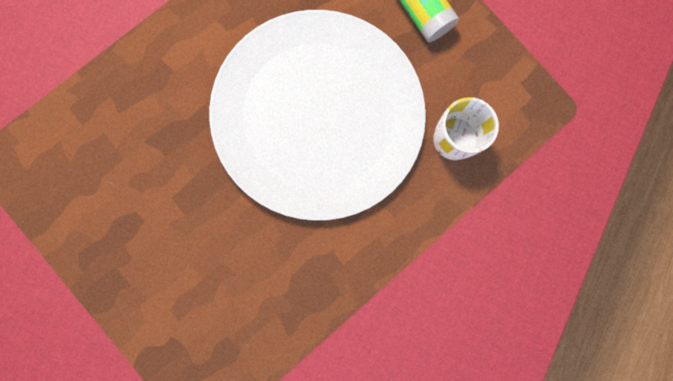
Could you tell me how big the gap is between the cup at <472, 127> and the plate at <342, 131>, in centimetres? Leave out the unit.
1.3
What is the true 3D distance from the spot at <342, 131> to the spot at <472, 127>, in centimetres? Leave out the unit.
15.7
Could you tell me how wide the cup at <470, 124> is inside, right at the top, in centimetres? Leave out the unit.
5.6
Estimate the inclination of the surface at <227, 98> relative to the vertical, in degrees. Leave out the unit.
68
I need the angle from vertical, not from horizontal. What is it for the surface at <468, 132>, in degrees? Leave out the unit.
90
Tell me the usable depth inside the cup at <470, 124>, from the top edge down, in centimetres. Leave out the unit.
6.5
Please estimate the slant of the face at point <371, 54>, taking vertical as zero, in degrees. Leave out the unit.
71
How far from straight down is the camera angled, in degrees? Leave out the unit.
8
